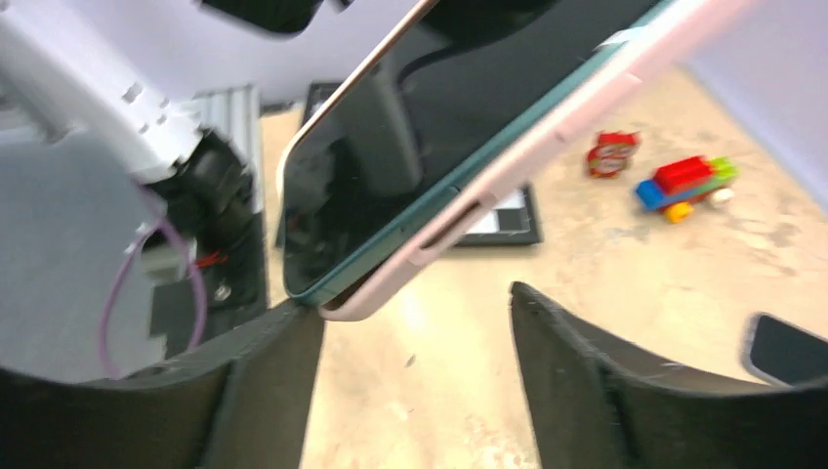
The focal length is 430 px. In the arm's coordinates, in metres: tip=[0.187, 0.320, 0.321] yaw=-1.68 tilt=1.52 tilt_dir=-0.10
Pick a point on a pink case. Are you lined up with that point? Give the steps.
Pink case: pixel (547, 142)
Spot straight below the gripper: (416, 315)
Offset right in the image ≈ 0.028 m
Offset up in the image ≈ -0.003 m
Image right, in the arm's axes = (cos(yaw), sin(yaw)) = (cos(-1.68), sin(-1.68)) = (-0.109, -0.994)
Image up, in the arm's axes = (-sin(yaw), cos(yaw)) = (0.994, -0.109)
Move = offset right * image right + offset up * image up = 0.028 * (-0.109, -0.994) + (-0.003) * (0.994, -0.109) = (-0.006, -0.028) m
Goal = tip + move = (0.187, 0.320) + (-0.006, -0.028) = (0.181, 0.292) m
Length of the move = sqrt((-0.006)^2 + (-0.028)^2) = 0.029 m
Lined up (within 0.02 m)? 0.029 >= 0.02, so no
